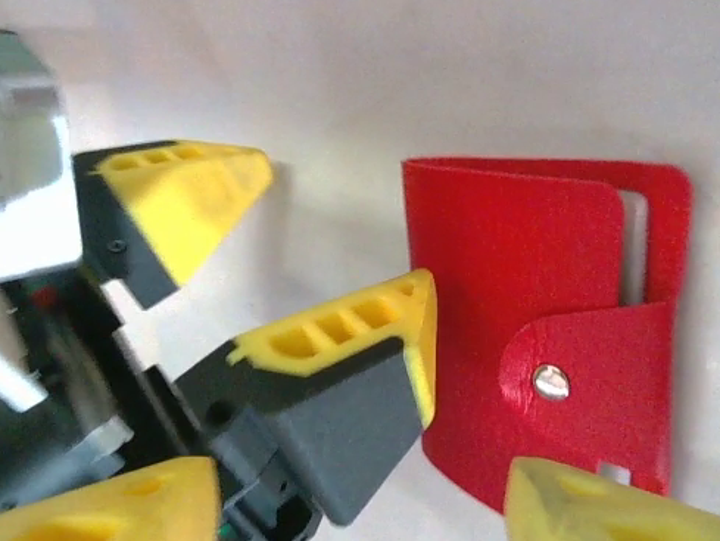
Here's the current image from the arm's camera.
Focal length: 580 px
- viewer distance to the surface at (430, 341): 15 cm
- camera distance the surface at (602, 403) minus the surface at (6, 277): 3 cm
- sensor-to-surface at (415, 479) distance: 24 cm
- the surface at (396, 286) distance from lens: 16 cm
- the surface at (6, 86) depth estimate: 11 cm
